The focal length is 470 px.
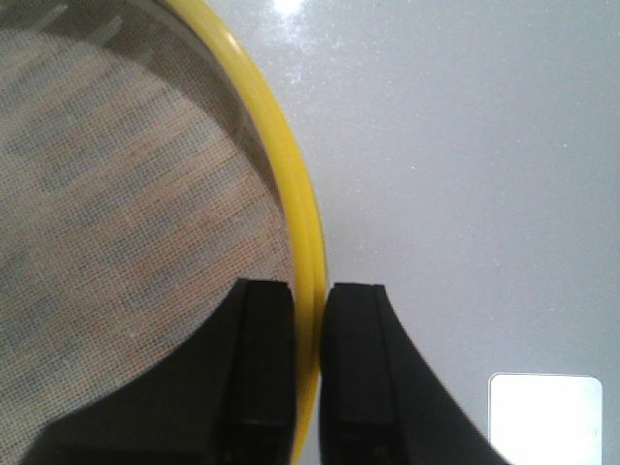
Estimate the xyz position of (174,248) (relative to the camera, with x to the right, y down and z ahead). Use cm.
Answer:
(-4.3, 1.2, 15.1)

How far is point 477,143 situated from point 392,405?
13.1 centimetres

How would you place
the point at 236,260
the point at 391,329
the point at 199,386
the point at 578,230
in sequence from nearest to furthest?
the point at 199,386 < the point at 391,329 < the point at 236,260 < the point at 578,230

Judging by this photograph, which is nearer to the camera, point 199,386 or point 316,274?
point 199,386

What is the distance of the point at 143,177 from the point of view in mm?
153

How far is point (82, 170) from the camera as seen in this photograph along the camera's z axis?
0.505ft

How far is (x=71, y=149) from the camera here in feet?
0.507

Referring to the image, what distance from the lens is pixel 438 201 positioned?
18.1 centimetres

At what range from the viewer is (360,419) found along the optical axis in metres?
0.071

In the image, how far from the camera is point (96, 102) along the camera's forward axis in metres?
0.155

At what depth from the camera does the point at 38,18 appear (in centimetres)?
15.3

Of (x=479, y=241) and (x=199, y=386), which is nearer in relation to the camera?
(x=199, y=386)

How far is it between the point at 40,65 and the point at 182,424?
139 mm

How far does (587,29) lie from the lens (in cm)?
18.3

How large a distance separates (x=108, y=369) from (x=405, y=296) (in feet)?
0.342

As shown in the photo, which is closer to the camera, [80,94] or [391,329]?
[391,329]

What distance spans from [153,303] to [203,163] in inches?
1.85

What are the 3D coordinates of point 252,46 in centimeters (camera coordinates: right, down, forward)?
(-2.3, -6.4, 18.4)

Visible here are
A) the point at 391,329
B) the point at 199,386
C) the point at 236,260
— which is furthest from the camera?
the point at 236,260

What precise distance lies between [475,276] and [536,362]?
3.8 centimetres

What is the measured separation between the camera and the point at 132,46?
15.4cm

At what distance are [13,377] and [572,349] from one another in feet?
0.625

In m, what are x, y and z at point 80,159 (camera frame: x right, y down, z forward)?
(-0.074, -0.017, 0.154)
